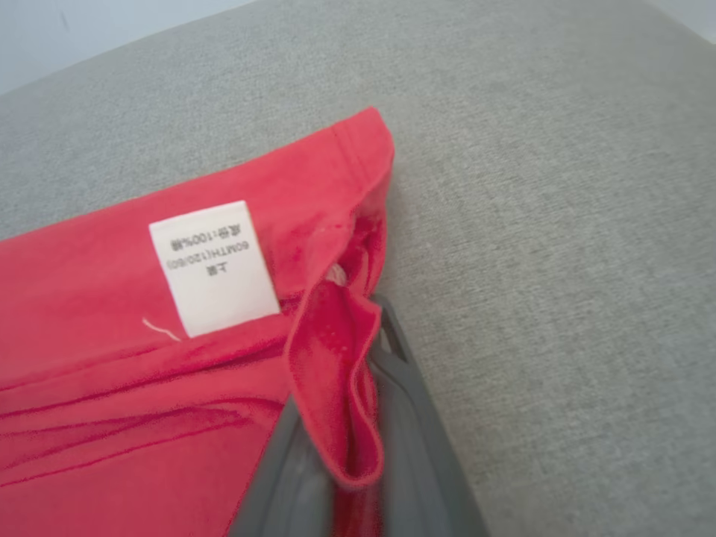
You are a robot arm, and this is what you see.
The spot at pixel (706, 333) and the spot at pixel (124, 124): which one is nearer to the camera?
It's the spot at pixel (706, 333).
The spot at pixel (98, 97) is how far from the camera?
Estimated at 9.7 inches.
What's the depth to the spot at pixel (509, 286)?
It's roughly 4.5 inches from the lens.
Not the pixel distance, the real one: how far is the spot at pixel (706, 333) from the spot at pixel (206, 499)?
That's roughly 5.7 inches.
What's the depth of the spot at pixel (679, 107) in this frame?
5.6 inches or so.
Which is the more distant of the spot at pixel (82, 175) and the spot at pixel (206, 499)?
Probably the spot at pixel (82, 175).
